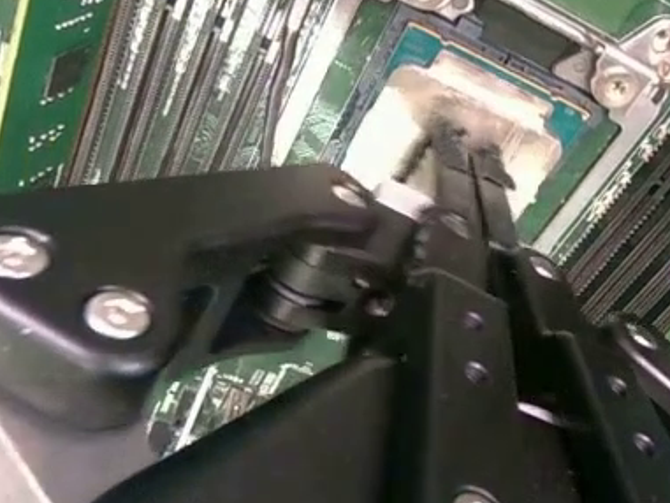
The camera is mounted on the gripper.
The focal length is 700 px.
checking depth order, the point at (517,468) or the cpu at (509,104) nearer the camera?
Answer:
The point at (517,468) is nearer the lens.
Who's farther from the camera here, the point at (626,373) or the point at (182,16)?
Answer:
Farther: the point at (182,16)
depth of the point at (482,319)
Answer:
The point at (482,319) sits about 92 millimeters away.
Which is the far one, the point at (315,106) or the point at (62,218)?
Answer:
That would be the point at (315,106).
How far off is the point at (275,109) from whoever took this picture?
Answer:
Looks like 159 millimeters.
Next, the distance between the cpu at (509,104) and the point at (62,218).
Answer:
Roughly 98 millimeters.
